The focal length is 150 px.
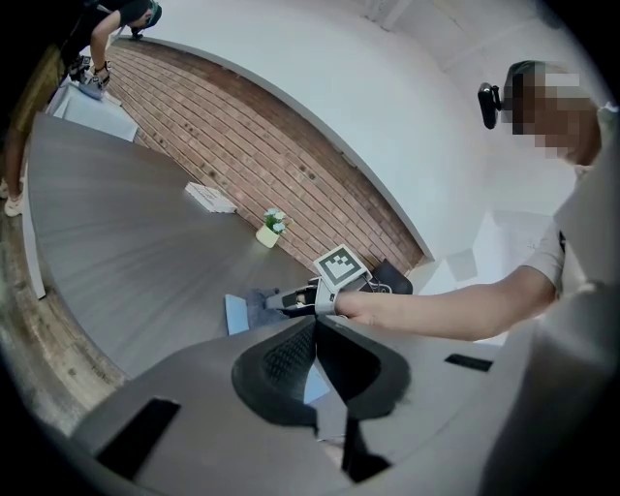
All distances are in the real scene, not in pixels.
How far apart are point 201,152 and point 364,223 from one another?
1.117 meters

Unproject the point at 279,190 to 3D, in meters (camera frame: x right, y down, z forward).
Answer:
(-0.188, -0.311, 0.796)

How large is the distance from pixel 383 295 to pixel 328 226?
70.7 cm

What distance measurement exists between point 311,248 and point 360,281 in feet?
2.193

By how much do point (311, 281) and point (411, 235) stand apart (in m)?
1.104

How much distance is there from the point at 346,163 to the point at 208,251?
2.811 feet

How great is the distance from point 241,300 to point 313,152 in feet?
2.763

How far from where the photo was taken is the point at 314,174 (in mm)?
808

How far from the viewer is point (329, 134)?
680 millimetres

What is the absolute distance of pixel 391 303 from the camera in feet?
0.643

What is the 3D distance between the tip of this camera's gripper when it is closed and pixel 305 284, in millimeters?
557

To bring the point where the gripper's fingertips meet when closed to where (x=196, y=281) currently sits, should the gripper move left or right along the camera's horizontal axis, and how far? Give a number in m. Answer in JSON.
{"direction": "left", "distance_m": 0.219}

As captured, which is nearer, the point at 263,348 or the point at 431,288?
the point at 263,348

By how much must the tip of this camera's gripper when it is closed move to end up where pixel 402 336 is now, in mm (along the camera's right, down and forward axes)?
(42, -3, -44)

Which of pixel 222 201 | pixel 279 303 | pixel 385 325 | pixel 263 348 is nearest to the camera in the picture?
pixel 263 348

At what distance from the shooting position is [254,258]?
0.496 meters

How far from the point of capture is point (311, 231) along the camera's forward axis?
877 mm

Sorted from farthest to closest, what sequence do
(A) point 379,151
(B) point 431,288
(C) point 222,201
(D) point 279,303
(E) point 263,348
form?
(B) point 431,288 > (A) point 379,151 > (C) point 222,201 > (D) point 279,303 > (E) point 263,348

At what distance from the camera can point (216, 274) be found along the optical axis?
0.280 metres

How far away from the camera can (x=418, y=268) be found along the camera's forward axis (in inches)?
41.14

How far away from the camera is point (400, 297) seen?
0.199 meters

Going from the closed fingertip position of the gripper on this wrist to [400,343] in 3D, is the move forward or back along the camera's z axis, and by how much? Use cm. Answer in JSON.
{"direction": "back", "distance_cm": 5.0}

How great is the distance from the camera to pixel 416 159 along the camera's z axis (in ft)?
2.407

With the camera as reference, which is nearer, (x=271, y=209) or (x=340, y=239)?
(x=271, y=209)

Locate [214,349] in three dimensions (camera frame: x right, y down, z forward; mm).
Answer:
(-48, 51, 54)

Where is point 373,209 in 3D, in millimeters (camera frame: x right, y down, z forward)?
(404, -233, 916)
